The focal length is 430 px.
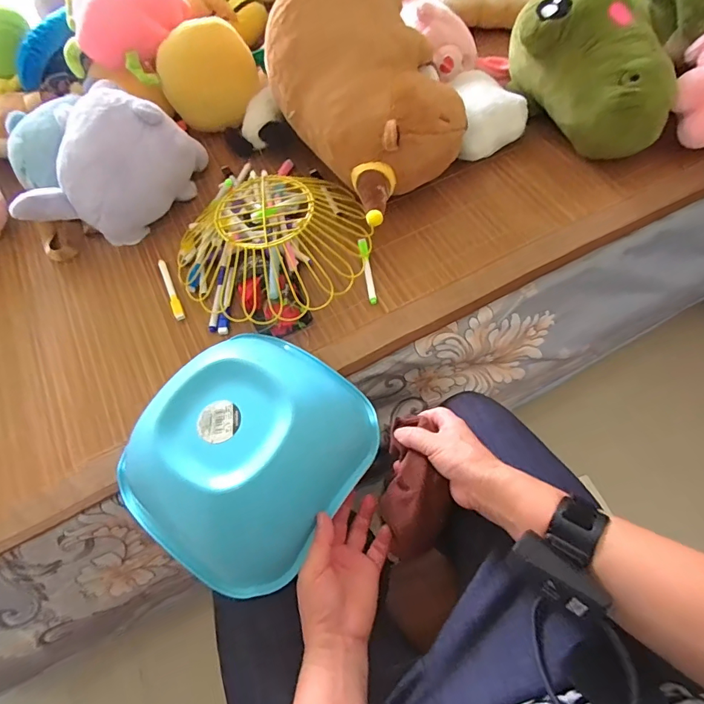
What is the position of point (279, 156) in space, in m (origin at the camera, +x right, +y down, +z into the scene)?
(-0.123, -0.333, 0.726)

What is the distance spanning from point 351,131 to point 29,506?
0.613 m

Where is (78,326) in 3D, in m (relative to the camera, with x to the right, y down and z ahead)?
(-0.390, -0.036, 0.606)

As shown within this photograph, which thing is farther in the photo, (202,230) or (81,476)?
(202,230)

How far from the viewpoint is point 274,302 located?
56.4 centimetres

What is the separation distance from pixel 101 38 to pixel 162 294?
1.383ft

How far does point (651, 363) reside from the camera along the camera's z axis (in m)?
1.314

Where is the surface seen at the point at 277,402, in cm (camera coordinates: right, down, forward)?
(-7.5, 5.1, 43.2)

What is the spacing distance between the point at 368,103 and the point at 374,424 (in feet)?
1.338

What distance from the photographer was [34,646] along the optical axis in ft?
1.822

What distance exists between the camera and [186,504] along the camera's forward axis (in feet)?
1.398

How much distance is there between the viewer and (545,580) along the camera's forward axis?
31.7 centimetres

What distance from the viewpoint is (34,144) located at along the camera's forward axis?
25.13 inches

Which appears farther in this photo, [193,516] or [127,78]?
[127,78]

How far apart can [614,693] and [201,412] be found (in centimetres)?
41.8

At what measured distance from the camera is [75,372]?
0.573 m

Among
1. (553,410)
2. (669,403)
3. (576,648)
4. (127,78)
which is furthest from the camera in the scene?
(553,410)

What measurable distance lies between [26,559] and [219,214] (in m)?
0.487

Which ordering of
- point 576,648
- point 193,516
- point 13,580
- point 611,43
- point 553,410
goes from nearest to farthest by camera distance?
point 576,648 → point 193,516 → point 13,580 → point 611,43 → point 553,410

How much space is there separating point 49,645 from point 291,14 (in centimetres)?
90.3

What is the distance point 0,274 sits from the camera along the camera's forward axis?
664 mm

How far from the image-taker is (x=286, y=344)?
1.777 ft

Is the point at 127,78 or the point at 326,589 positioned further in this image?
the point at 127,78
